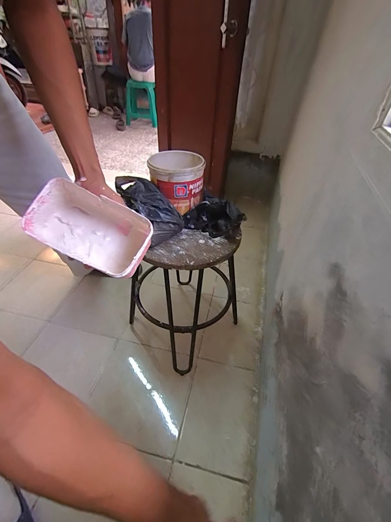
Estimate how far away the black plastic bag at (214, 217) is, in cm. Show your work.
Edge pixels: (183, 215), (246, 219)
Real size ≈ 17.4 cm
Apparent size = √((246 - 183)² + (219 - 215)²) = 63 px
Focal length ≈ 250 px
Depth = focal length × real size / apparent size = 250 × 17.4 / 63 = 69.0 cm
